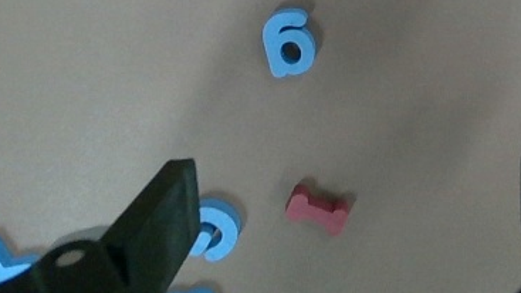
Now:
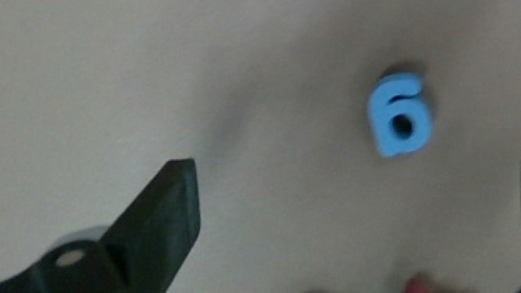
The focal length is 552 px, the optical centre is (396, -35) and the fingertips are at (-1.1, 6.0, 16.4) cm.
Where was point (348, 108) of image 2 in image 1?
[246, 35]
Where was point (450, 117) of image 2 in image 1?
[334, 47]
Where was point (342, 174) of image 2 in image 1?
[240, 91]
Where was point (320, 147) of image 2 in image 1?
[221, 67]
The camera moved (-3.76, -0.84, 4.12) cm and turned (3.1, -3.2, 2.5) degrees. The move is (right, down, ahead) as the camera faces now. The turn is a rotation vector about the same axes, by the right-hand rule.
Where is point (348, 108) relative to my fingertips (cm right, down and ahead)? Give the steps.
In image 1: (246, 35)
Lens distortion: small
With the camera's turn undone = (246, 35) rotated by (-3.1, 3.2, -2.5) degrees = (281, 70)
Disparity in x = 281 − 348 = -67 px
Pixels from centre = 281 − 396 = -115 px
Depth = (focal length × move right − pixels from centre × move ahead) / disparity = (552 × (-3.76) − (-115) × 4.12) / (-67) = (-2075.52 − (-473.8)) / (-67) = -1601.72 / (-67) = 23.9 cm
Right of the camera = (x − centre x) × depth / focal length = (348 − 396) × 23.9 / 552 = -2.1 cm
Down from the camera = (y − centre y) × depth / focal length = (108 − (-35)) × 23.9 / 552 = 6.2 cm
Offset = (right, down, depth) − fingertips = (-2.1, 6.2, 23.9) − (-1.1, 6.0, 16.4) = (-1.0, 0.2, 7.5) cm
Would the fingertips close on that exact spot? no
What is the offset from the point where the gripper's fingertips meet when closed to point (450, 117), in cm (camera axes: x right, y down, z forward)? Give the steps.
In image 1: (334, 47)
Lens distortion: small
With the camera's turn undone = (334, 47) rotated by (-3.1, 3.2, -2.5) degrees = (369, 79)
Disparity in x = 369 − 450 = -81 px
Pixels from centre = 369 − 396 = -27 px
Depth = (focal length × move right − pixels from centre × move ahead) / disparity = (552 × (-3.76) − (-27) × 4.12) / (-81) = (-2075.52 − (-111.24)) / (-81) = -1964.28 / (-81) = 24.3 cm
Right of the camera = (x − centre x) × depth / focal length = (450 − 396) × 24.3 / 552 = 2.4 cm
Down from the camera = (y − centre y) × depth / focal length = (117 − (-35)) × 24.3 / 552 = 6.7 cm
Offset = (right, down, depth) − fingertips = (2.4, 6.7, 24.3) − (-1.1, 6.0, 16.4) = (3.5, 0.7, 7.9) cm
Would the fingertips close on that exact spot? no
